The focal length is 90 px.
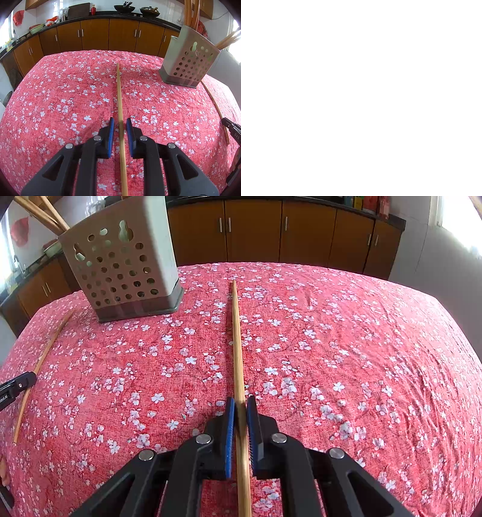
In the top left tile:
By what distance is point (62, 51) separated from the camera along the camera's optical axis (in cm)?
106.9

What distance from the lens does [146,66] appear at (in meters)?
0.23

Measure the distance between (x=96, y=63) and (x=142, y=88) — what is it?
0.441ft

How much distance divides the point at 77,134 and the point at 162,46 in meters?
1.45

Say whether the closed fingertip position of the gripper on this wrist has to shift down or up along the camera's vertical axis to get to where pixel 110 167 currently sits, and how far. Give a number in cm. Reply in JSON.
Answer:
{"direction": "down", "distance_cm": 4.8}

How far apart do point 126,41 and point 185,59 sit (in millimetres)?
1155

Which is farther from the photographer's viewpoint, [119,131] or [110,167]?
[119,131]

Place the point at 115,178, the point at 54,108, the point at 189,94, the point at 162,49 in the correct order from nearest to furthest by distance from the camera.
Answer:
the point at 115,178
the point at 54,108
the point at 189,94
the point at 162,49

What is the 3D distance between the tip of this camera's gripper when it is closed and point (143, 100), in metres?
0.06

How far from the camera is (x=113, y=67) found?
0.706 feet

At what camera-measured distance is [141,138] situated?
77 millimetres

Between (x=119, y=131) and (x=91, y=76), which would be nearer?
(x=119, y=131)

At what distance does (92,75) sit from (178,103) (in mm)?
192

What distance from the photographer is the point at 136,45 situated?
1.12 metres

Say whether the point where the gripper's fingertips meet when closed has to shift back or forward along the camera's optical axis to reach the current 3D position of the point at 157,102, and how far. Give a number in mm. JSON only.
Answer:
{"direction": "forward", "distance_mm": 28}

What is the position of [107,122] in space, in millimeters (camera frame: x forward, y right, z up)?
(127, -18, -34)

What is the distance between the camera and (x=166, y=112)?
0.480 ft

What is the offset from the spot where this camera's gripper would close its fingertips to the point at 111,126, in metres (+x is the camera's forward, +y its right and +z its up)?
(-0.031, -0.009, 0.004)

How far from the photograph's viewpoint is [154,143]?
0.229 ft

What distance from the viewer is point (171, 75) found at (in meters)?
0.18

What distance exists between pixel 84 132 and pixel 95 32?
4.083ft

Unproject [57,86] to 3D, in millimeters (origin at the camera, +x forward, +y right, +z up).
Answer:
(161, -133, 25)

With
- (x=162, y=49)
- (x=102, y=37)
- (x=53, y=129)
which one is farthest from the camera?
(x=162, y=49)

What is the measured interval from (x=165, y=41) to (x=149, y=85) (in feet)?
4.27

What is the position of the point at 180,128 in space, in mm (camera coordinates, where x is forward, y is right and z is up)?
(128, 103, -51)

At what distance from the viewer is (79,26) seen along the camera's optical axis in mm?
840

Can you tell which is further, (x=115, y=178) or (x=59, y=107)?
(x=59, y=107)
